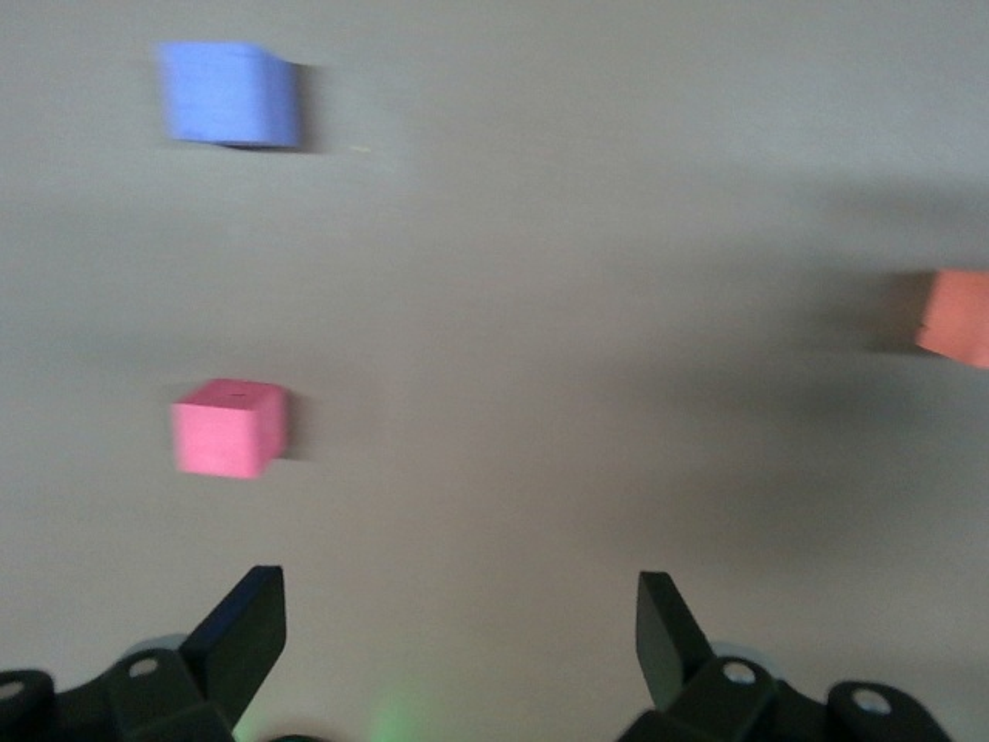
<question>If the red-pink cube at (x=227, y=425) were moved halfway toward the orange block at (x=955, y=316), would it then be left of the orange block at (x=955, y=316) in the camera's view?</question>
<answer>Yes</answer>
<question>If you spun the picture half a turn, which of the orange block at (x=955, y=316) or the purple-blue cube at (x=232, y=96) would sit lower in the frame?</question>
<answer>The purple-blue cube</answer>
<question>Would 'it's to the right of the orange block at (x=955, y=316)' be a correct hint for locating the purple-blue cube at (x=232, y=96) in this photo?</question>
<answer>No</answer>
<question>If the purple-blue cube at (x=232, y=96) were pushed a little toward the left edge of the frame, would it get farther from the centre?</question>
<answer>Yes</answer>
